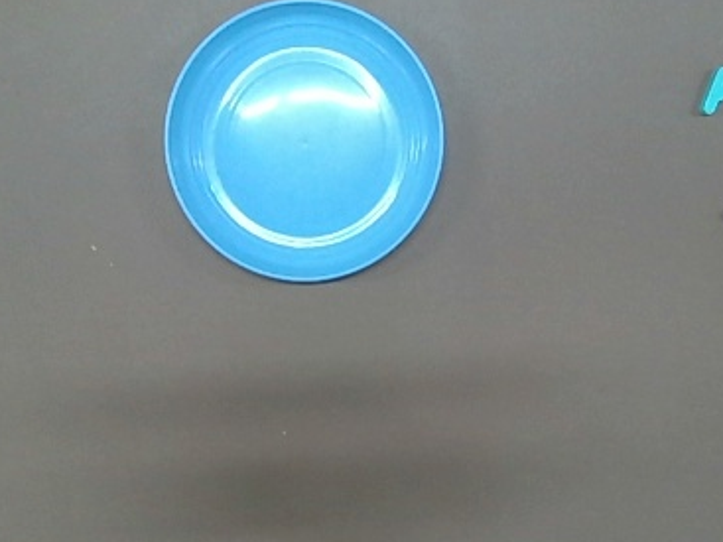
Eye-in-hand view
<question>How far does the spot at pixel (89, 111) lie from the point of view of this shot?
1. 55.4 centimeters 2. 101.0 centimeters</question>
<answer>1</answer>
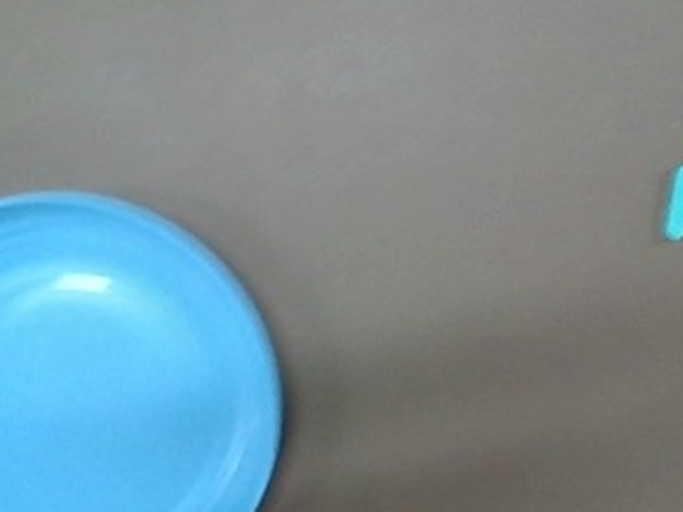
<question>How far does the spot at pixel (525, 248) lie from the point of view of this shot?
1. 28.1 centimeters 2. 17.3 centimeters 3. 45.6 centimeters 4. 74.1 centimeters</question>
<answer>3</answer>
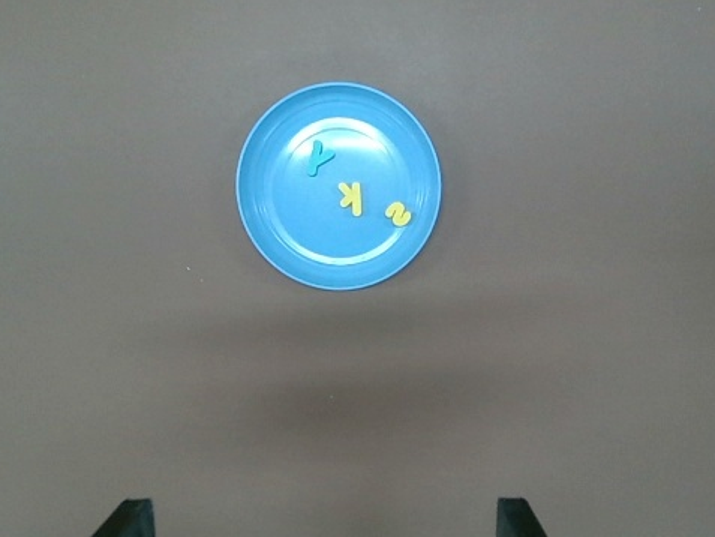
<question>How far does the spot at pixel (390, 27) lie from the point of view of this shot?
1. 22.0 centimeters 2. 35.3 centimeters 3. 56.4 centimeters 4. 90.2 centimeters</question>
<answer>3</answer>
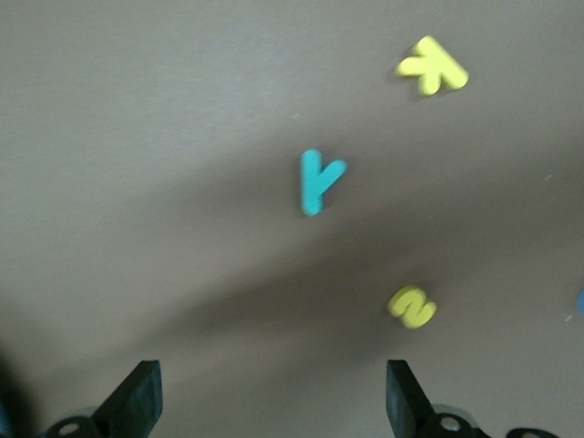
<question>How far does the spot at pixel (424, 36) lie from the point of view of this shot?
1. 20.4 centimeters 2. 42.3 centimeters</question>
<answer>1</answer>
